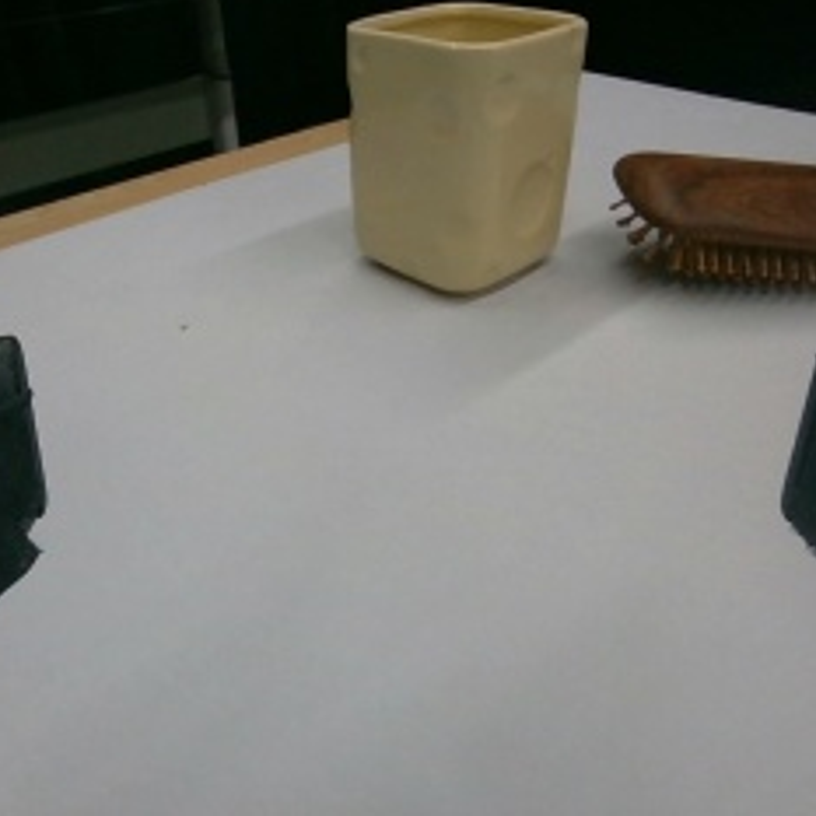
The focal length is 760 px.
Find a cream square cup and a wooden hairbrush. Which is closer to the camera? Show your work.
Cream square cup: pixel (460, 68), depth ≈ 28.5 cm
Wooden hairbrush: pixel (765, 225), depth ≈ 32.9 cm
Depths: 28.5 < 32.9
Answer: cream square cup
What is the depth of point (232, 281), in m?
0.369
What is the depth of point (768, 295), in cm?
34.3
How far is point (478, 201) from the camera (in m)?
0.315
